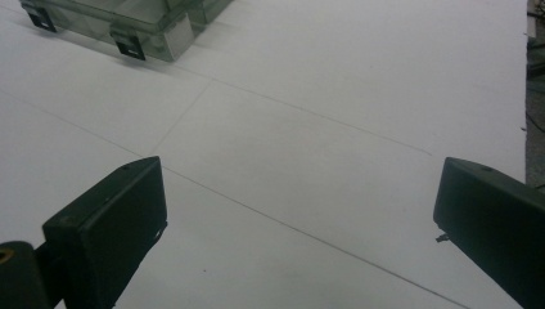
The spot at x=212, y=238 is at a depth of 0.176 m.
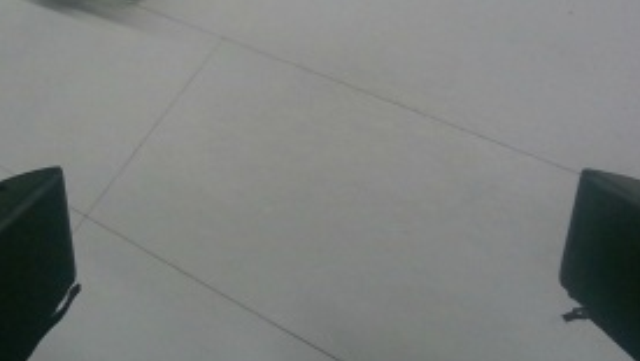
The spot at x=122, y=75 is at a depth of 0.200 m.
